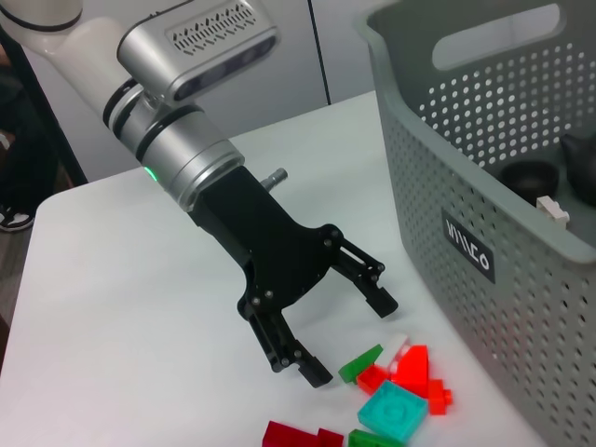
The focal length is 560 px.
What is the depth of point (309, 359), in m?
0.364
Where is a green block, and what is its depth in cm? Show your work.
Pixel: (352, 370)
Edges: (343, 378), (380, 353)
Span in the image = sqrt((380 - 343)**2 + (378 - 353)**2) = 45 px
Physical span ~ 3.1 cm
Distance from the camera = focal length * physical span / span in the image = 560 * 3.1 / 45 = 38.6 cm
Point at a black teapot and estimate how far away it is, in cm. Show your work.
Pixel: (580, 151)
Edges: (578, 138), (578, 196)
Span in the image = 196 - 138 = 58 px
Physical span ~ 4.8 cm
Distance from the camera = focal length * physical span / span in the image = 560 * 4.8 / 58 = 46.3 cm
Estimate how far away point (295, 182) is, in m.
0.619
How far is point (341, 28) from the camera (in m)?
0.832
